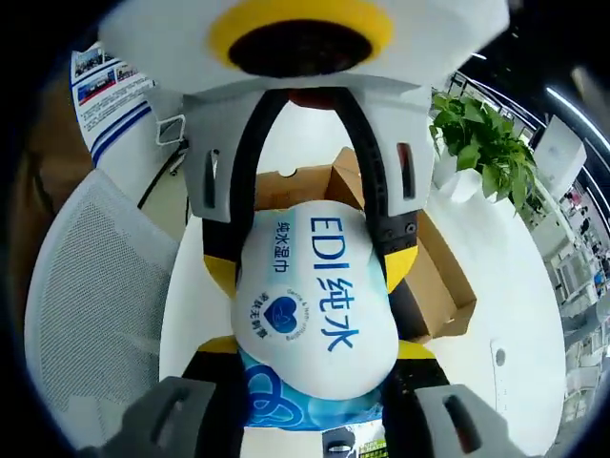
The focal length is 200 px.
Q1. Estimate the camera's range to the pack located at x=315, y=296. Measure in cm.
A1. Close to 8.3 cm.

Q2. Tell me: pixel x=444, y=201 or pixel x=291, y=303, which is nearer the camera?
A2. Pixel x=291, y=303 is the nearer one.

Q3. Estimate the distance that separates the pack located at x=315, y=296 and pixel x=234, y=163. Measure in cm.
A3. Approximately 6.5 cm.

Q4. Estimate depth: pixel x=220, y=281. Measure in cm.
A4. Close to 10.9 cm.

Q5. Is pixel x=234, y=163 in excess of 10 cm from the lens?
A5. no

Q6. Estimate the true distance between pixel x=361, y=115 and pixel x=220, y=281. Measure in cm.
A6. About 11.1 cm.

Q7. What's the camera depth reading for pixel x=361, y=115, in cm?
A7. About 6.2 cm.

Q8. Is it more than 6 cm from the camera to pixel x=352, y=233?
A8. yes

